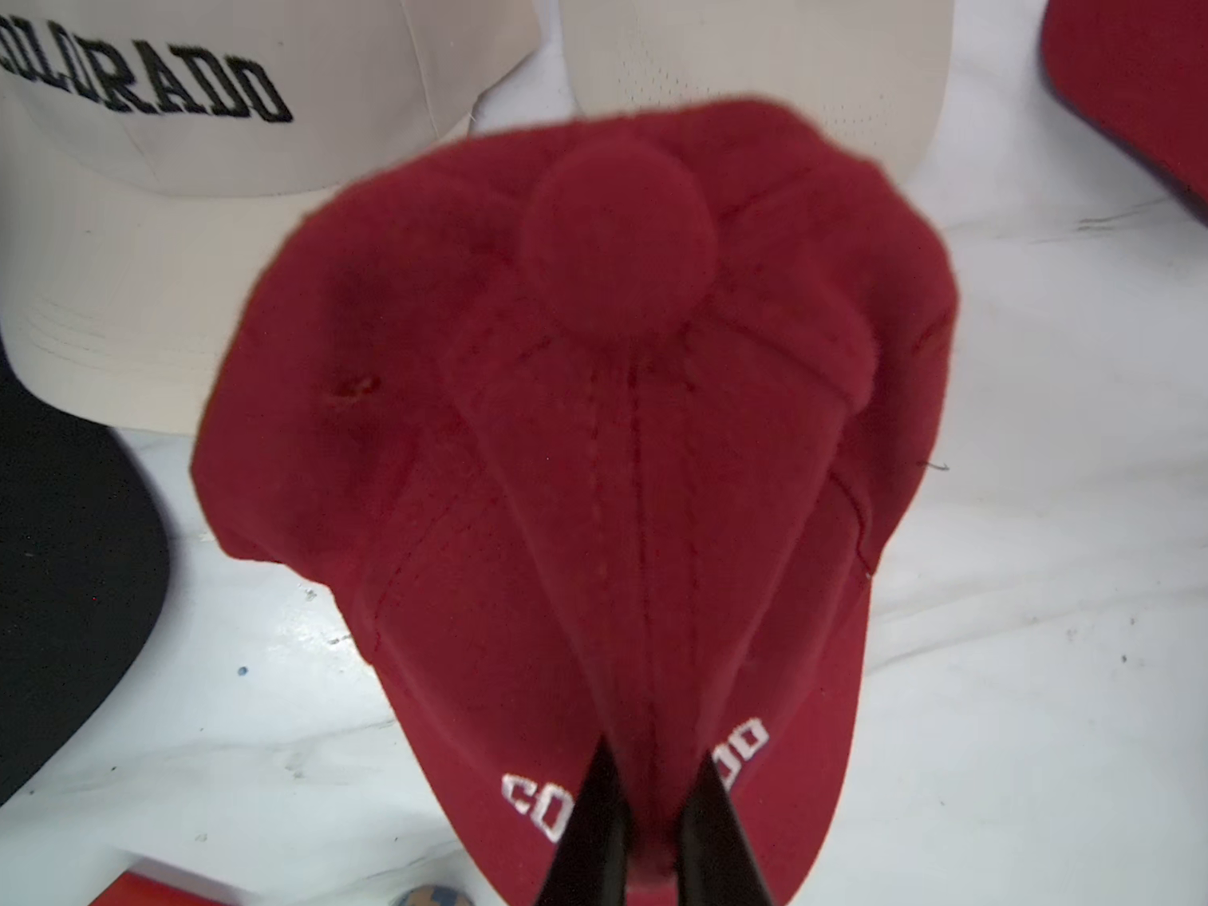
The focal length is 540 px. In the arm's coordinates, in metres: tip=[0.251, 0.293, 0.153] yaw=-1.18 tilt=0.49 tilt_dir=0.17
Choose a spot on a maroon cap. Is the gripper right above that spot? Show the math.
Maroon cap: pixel (574, 413)
Spot straight below the gripper: (652, 764)
Gap right in the image: about -0.014 m
Gap up in the image: about 0.055 m
Image right, in the arm's axes = (cos(yaw), sin(yaw)) = (cos(-1.18), sin(-1.18)) = (0.381, -0.925)
Image up, in the arm's axes = (-sin(yaw), cos(yaw)) = (0.925, 0.381)
Move = gap right * image right + gap up * image up = -0.014 * (0.381, -0.925) + 0.055 * (0.925, 0.381) = (0.046, 0.034) m
Goal = tip + move = (0.251, 0.293) + (0.046, 0.034) = (0.297, 0.327) m
Length of the move = sqrt(0.046^2 + 0.034^2) = 0.057 m
Lined up (within 0.02 m)? 0.057 >= 0.02, so no
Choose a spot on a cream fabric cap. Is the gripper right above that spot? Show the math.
Cream fabric cap: pixel (850, 61)
Spot straight below the gripper: (652, 764)
Gap right in the image: about 0.095 m
Gap up in the image: about 0.210 m
Image right, in the arm's axes = (cos(yaw), sin(yaw)) = (cos(-1.18), sin(-1.18)) = (0.381, -0.925)
Image up, in the arm's axes = (-sin(yaw), cos(yaw)) = (0.925, 0.381)
Move = gap right * image right + gap up * image up = 0.095 * (0.381, -0.925) + 0.210 * (0.925, 0.381) = (0.230, -0.008) m
Goal = tip + move = (0.251, 0.293) + (0.230, -0.008) = (0.481, 0.285) m
Length of the move = sqrt(0.230^2 + (-0.008)^2) = 0.230 m
Lined up (within 0.02 m)? 0.230 >= 0.02, so no
